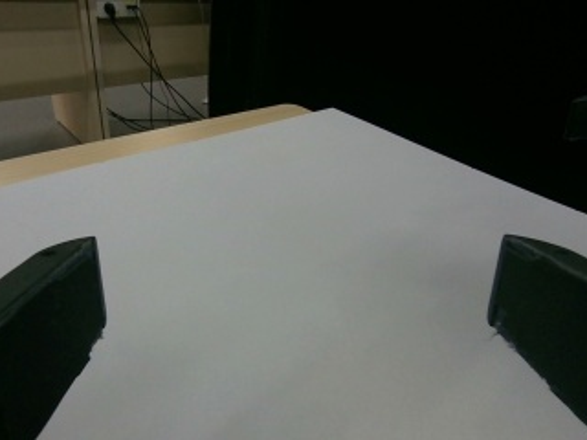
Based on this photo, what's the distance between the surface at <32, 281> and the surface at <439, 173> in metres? approximately 0.529 m
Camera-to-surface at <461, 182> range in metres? approximately 0.521 m
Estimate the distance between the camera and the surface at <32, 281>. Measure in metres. approximately 0.064 m
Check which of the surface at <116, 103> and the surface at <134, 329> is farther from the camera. the surface at <116, 103>
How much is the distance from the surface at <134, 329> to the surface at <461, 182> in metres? approximately 0.428 m
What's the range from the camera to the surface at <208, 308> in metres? approximately 0.291 m
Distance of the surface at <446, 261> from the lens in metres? approximately 0.383 m
